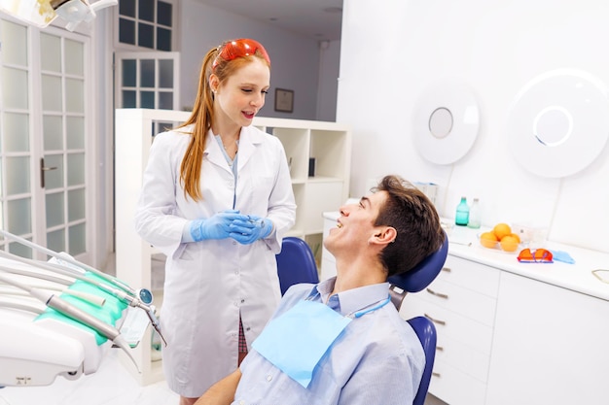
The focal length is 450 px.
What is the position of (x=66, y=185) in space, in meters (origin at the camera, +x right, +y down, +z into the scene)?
(-1.85, -0.14, 3.54)

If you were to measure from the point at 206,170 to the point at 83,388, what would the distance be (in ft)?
4.79

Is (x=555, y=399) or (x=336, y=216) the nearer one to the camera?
(x=555, y=399)

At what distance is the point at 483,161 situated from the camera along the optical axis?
8.20 feet

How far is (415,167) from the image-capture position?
2873 mm

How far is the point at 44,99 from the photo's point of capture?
3.24 meters

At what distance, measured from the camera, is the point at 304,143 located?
2.84m

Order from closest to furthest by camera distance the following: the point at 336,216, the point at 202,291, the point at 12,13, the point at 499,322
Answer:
the point at 12,13 → the point at 202,291 → the point at 499,322 → the point at 336,216

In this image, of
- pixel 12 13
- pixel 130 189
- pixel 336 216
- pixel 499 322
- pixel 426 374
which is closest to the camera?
pixel 12 13

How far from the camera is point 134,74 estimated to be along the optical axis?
168 inches

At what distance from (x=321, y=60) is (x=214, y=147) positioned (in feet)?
17.6

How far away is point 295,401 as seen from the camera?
1010mm

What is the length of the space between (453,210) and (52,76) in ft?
9.59

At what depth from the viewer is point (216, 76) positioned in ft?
4.58

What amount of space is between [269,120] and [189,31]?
2.88 metres

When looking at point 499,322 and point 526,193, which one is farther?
point 526,193

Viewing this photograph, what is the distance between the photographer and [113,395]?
215cm

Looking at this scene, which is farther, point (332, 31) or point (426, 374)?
point (332, 31)

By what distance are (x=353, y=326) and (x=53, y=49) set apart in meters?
3.24

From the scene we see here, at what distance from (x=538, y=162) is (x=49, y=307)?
2178 millimetres

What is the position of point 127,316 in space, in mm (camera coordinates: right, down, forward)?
(-309, 199, 797)

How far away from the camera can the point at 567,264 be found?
1836 mm

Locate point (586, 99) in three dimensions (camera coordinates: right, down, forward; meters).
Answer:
(1.24, -0.46, 2.01)
